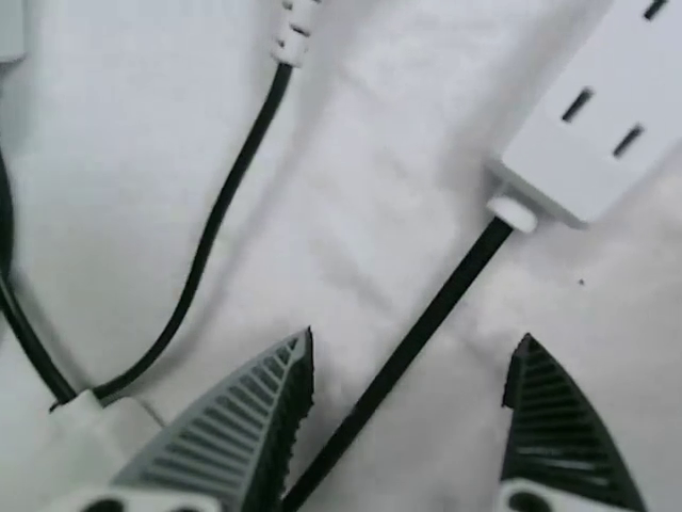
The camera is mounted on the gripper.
The depth of pixel x=77, y=441 is 131 millimetres.
Measured point to point, pixel x=318, y=449 and pixel x=443, y=376 are 39 millimetres apart.
From the look of it, pixel x=600, y=84 is 75 millimetres from the camera.
The picture puts pixel x=497, y=76 at a depth of 96 millimetres.
